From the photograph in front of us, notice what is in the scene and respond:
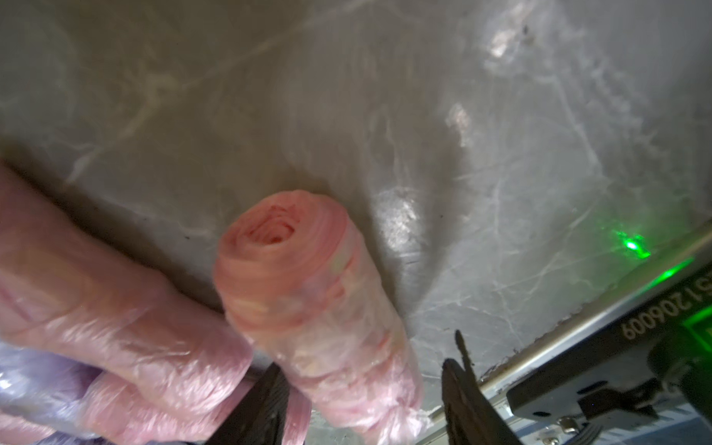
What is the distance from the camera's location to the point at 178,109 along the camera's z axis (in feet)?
0.232

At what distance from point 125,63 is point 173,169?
0.088 feet

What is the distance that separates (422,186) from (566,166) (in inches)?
1.62

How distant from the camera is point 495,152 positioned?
0.074 metres

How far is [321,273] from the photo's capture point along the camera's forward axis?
0.069 metres

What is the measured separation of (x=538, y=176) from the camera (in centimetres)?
7.7

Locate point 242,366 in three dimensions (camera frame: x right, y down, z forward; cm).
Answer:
(-4.8, 5.7, 11.1)

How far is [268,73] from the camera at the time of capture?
65 millimetres

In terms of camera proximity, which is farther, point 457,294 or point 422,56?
point 457,294

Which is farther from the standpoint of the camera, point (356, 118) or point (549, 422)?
point (549, 422)

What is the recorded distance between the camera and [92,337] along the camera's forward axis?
3.28 inches

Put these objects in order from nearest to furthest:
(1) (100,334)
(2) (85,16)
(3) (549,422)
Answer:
(2) (85,16)
(1) (100,334)
(3) (549,422)

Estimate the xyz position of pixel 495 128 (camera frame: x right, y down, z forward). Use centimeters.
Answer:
(3.8, -2.4, 7.0)

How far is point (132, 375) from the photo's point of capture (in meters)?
0.093

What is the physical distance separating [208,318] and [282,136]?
7.9 cm

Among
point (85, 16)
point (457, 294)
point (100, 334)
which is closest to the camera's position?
point (85, 16)

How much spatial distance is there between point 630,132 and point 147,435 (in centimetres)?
21.7

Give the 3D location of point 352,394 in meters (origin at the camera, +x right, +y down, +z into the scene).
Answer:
(-0.001, 0.055, 0.089)

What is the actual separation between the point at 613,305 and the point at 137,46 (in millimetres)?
181

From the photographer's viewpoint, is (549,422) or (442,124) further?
(549,422)

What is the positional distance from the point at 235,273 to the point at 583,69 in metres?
0.098

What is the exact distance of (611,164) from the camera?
7.4cm

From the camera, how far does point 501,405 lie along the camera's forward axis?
0.494ft
